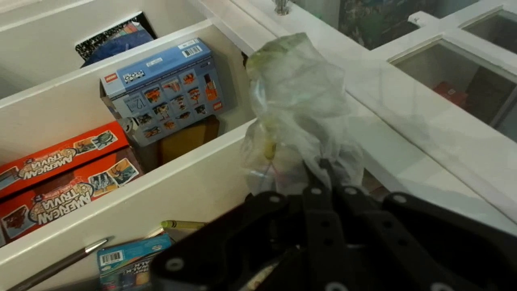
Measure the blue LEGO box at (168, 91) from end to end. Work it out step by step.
Real size ~ 19.6 cm
Endpoints: (114, 115), (216, 71)
Size in the image = sqrt((216 - 114)**2 + (115 - 71)**2) = 111 px
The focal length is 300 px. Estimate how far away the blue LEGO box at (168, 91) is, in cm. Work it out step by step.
Distance from the camera = focal length * real size / size in the image = 300 * 19.6 / 111 = 53.0 cm
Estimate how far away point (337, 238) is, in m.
0.090
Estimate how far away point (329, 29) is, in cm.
42.9
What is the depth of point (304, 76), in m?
0.170
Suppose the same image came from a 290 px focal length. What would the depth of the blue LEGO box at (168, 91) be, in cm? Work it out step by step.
Distance from the camera = focal length * real size / size in the image = 290 * 19.6 / 111 = 51.2 cm
